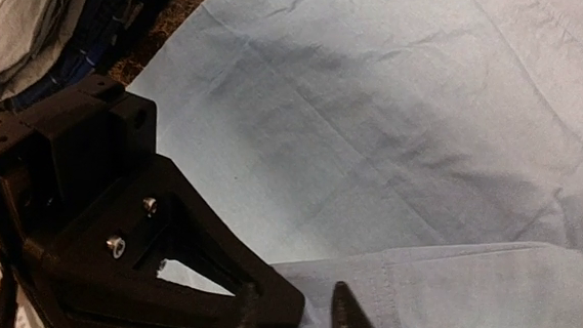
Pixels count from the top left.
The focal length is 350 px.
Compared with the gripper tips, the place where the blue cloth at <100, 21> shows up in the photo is higher.
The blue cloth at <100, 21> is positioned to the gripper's left.
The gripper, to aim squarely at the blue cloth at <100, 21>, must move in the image up.
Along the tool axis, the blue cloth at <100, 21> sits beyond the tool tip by 28.1cm.
